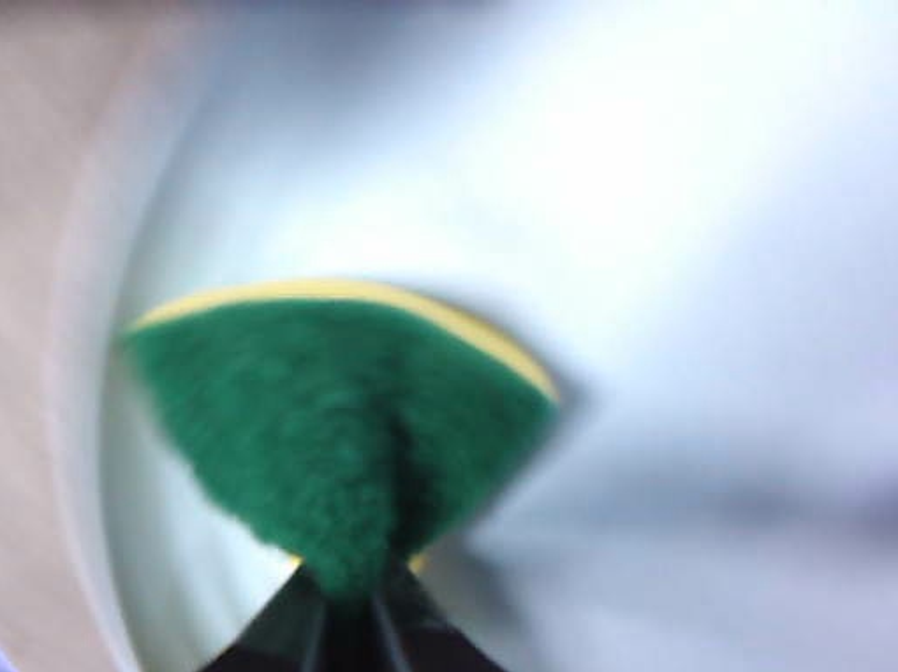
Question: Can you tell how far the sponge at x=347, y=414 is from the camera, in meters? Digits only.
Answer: 0.156

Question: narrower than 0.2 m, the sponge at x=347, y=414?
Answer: yes

